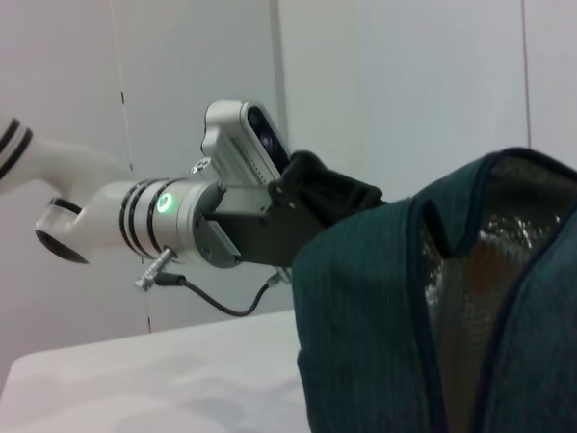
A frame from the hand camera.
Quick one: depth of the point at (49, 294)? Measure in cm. About 131.7 centimetres
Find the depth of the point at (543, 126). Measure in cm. About 62.6 centimetres
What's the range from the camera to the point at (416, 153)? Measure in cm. About 85.4 centimetres
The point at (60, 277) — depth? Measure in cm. About 131.4 centimetres
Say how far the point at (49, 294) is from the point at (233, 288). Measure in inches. About 16.3 inches
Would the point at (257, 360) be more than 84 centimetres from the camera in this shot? No
